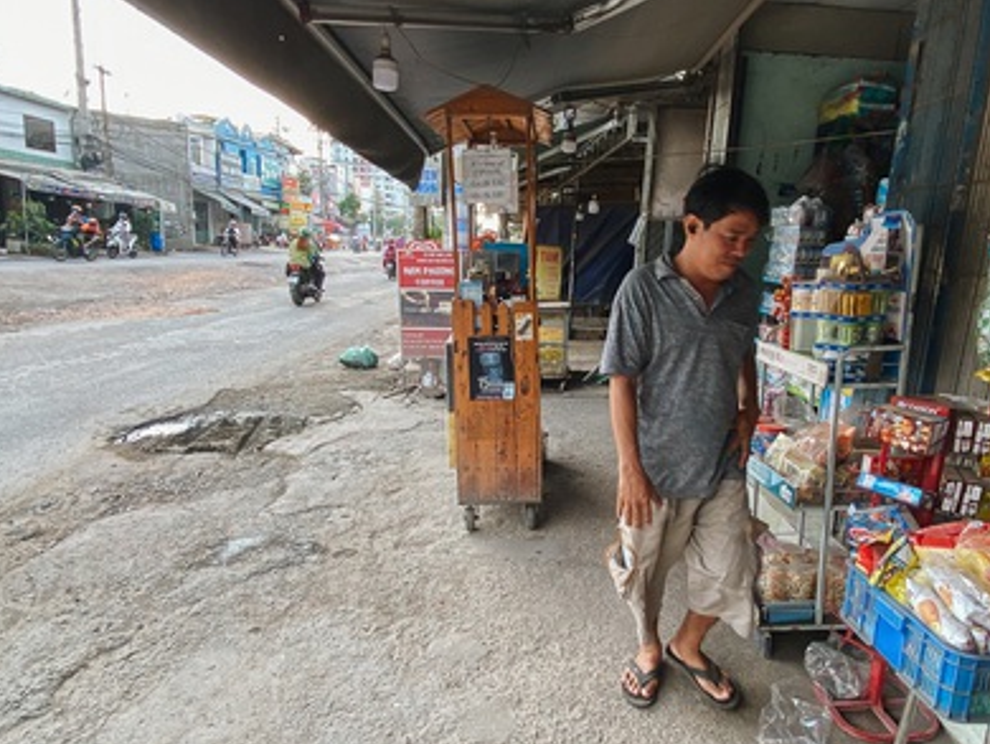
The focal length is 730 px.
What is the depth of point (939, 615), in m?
1.67
